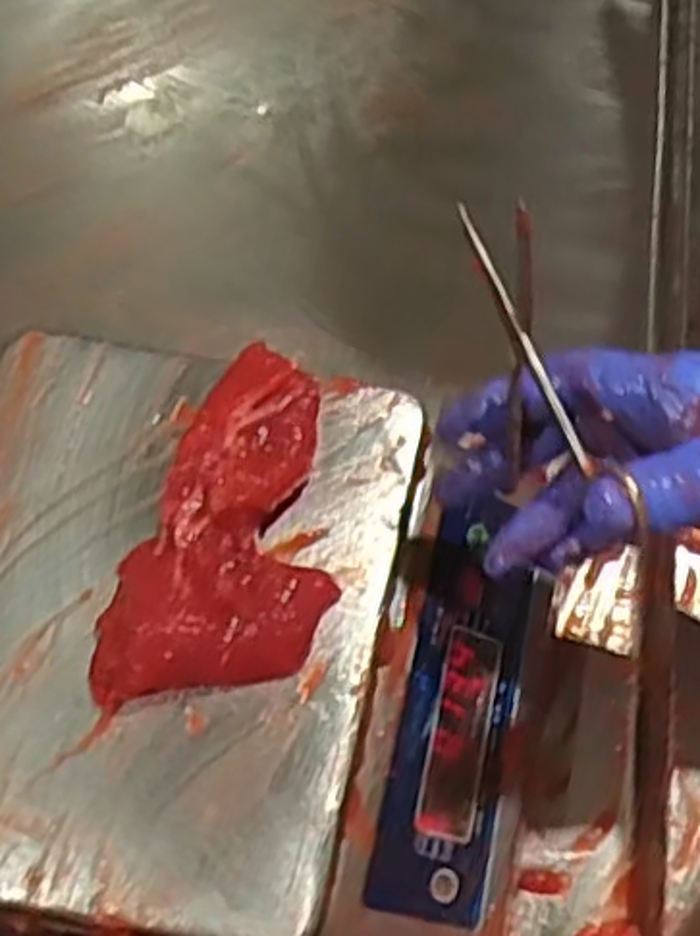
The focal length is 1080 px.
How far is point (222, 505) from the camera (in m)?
0.420
